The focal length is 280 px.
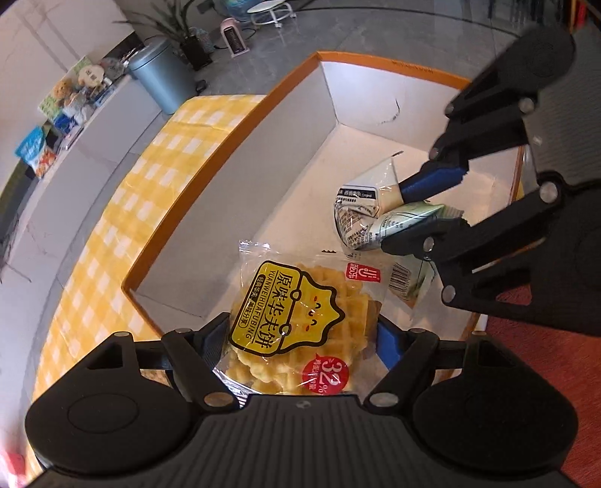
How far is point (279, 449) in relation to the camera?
4.5 centimetres

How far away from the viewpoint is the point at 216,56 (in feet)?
4.786

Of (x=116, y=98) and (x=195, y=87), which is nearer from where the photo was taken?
(x=116, y=98)

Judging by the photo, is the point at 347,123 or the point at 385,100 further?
the point at 347,123

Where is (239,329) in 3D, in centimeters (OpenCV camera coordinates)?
(-2.7, 3.7, 11.8)

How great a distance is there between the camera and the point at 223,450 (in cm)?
4.4

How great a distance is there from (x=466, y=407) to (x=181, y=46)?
189.5 centimetres

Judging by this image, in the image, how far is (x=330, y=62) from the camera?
244mm

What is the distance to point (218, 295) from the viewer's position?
0.866 ft

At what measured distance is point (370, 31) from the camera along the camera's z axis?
3.760 feet

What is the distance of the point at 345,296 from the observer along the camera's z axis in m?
0.129

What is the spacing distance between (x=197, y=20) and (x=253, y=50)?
0.627 meters

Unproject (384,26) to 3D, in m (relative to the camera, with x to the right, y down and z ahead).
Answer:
(0.451, -1.189, 1.144)

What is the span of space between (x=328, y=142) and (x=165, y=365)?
0.917ft

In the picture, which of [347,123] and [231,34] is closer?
[347,123]

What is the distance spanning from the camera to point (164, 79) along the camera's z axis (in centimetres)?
109.1

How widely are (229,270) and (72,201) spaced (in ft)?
4.450

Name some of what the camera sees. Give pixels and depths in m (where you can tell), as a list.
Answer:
- red floor [527, 338]
- waffle pack [301, 320]: 0.119 m
- counter [158, 180]: 0.373 m
- orange-rimmed box [388, 63]: 0.208 m
